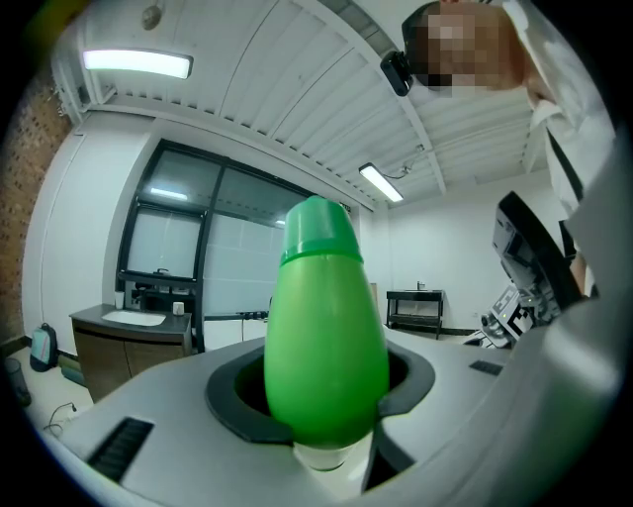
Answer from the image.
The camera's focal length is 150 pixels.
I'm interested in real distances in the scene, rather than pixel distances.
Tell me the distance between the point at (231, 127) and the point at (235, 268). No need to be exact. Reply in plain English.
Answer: About 175 centimetres, straight-line.
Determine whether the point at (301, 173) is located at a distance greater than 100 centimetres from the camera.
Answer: Yep.
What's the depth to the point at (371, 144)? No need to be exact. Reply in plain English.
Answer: Roughly 175 centimetres from the viewpoint.
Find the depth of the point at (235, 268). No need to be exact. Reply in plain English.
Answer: Roughly 169 centimetres.
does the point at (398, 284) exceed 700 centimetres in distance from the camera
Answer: Nope.
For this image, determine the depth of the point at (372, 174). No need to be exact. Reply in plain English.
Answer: It's 177 centimetres away.
